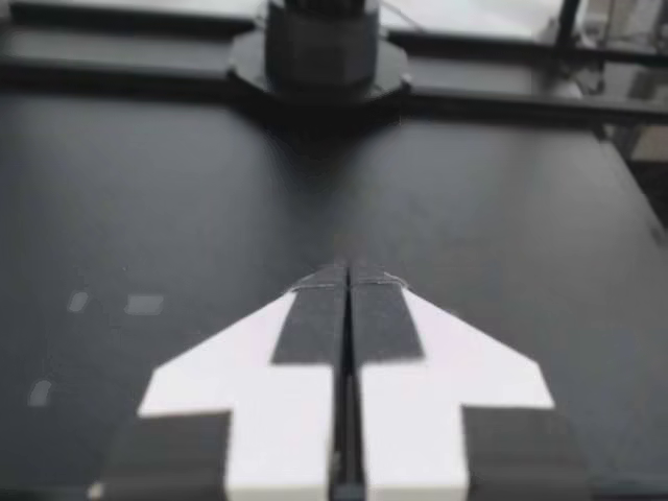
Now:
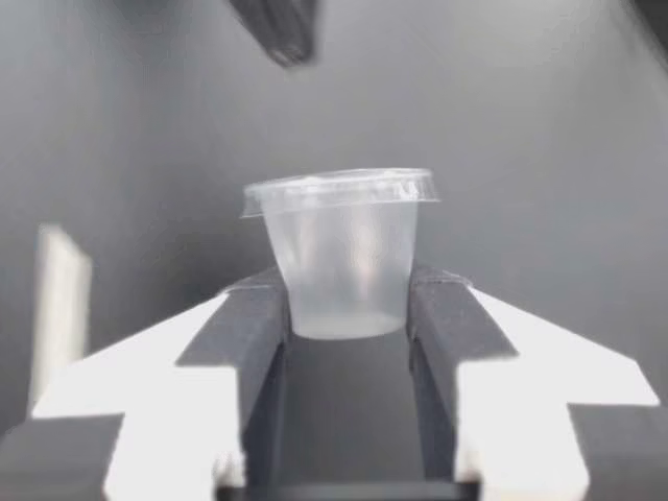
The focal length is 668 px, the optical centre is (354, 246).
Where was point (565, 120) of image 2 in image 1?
[606, 284]
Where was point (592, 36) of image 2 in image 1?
[626, 234]
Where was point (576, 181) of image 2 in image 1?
[613, 321]
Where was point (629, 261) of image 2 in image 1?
[646, 371]
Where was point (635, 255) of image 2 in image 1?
[650, 368]
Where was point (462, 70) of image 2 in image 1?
[540, 250]
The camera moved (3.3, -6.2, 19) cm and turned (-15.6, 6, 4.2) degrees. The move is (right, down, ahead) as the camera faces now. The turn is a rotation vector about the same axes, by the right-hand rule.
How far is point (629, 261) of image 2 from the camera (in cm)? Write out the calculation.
Same point in image 1: (646, 371)
Lens distortion: small
Without the rotation = (646, 371) rotated by (15.6, -6, -4.2) degrees = (565, 168)
Parallax in y = 168 - 261 = -93 px
Pixels from centre = 168 - 246 = -78 px
Depth = (focal length * move down - pixels from centre * move ahead) / parallax = (668 * (-6.2) - (-78) * 19) / (-93) = (-4141.6 - (-1482)) / (-93) = -2659.6 / (-93) = 28.6 cm
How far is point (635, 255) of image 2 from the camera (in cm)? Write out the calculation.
Same point in image 1: (650, 368)
Lens distortion: small
Without the rotation = (650, 368) rotated by (15.6, -6, -4.2) degrees = (569, 165)
Parallax in y = 165 - 255 = -90 px
Pixels from centre = 165 - 246 = -81 px
Depth = (focal length * move down - pixels from centre * move ahead) / parallax = (668 * (-6.2) - (-81) * 19) / (-90) = (-4141.6 - (-1539)) / (-90) = -2602.6 / (-90) = 28.9 cm
